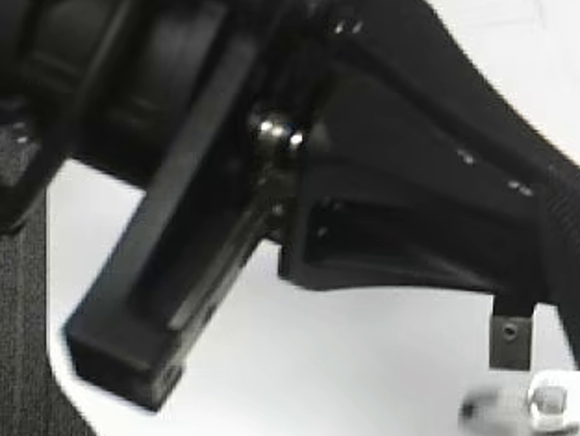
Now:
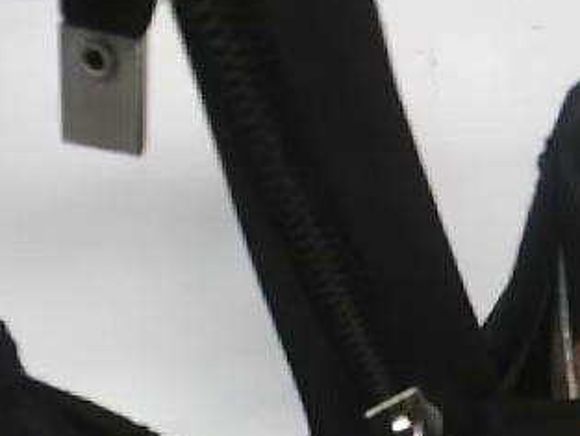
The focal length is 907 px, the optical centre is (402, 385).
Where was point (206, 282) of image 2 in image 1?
[310, 316]
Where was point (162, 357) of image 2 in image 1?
[271, 378]
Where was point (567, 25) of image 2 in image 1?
out of view
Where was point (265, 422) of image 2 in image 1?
out of view
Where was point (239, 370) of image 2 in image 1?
[339, 391]
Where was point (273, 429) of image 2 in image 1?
out of view
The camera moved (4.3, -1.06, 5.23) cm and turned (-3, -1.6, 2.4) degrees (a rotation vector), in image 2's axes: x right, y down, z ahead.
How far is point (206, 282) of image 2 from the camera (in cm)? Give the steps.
Match in image 1: (310, 316)
Lens distortion: small
With the camera's turn undone = (310, 316) rotated by (3, 1.6, -2.4) degrees = (331, 272)
Disparity in x = 331 - 206 = 125 px
Pixels from centre = 331 - 402 = -71 px
Depth = (focal length * move right - pixels from centre * move ahead) / disparity = (907 * 4.3 - (-71) * 5.23) / 125 = (3900.1 - (-371.33)) / 125 = 4271.43 / 125 = 34.2 cm
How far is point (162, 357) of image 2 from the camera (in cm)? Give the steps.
Match in image 1: (271, 378)
Lens distortion: small
With the camera's turn undone = (271, 378) rotated by (3, 1.6, -2.4) degrees = (295, 336)
Disparity in x = 295 - 162 = 133 px
Pixels from centre = 295 - 402 = -107 px
Depth = (focal length * move right - pixels from centre * move ahead) / disparity = (907 * 4.3 - (-107) * 5.23) / 133 = (3900.1 - (-559.61)) / 133 = 4459.71 / 133 = 33.5 cm
